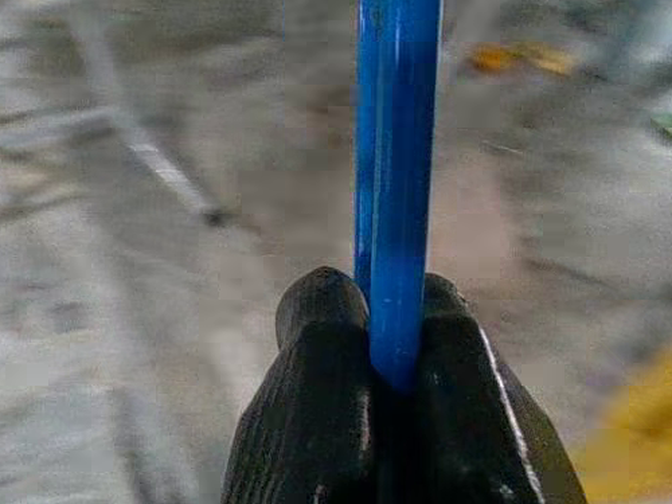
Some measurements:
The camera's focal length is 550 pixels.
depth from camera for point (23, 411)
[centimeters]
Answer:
Point (23, 411) sits about 76.2cm away.
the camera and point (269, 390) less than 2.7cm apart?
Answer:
No.
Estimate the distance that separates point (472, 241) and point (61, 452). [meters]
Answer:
Looks like 0.692m.
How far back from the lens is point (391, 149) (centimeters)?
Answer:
Maybe 6.3cm.
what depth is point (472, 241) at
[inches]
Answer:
Estimated at 35.9in.
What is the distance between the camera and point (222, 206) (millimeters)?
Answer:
Depth: 923mm.
